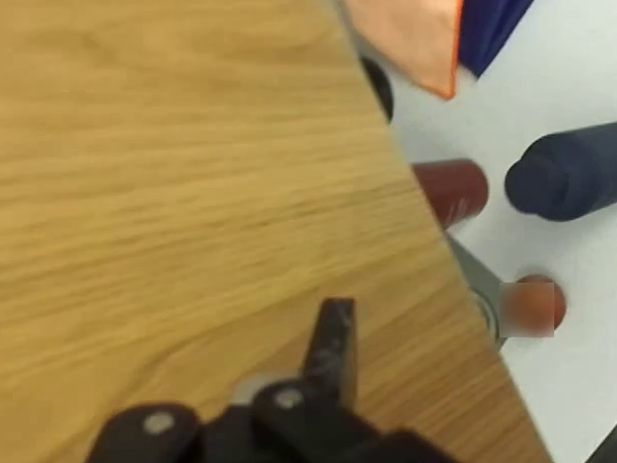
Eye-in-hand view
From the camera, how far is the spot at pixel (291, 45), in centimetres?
27.7 cm
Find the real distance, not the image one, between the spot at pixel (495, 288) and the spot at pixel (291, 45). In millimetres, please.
636 mm
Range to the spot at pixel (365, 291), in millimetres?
245 mm
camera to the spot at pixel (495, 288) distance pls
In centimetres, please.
85.5 cm
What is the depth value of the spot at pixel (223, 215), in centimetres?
22.9 cm
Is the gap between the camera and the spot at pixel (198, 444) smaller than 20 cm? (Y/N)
Y
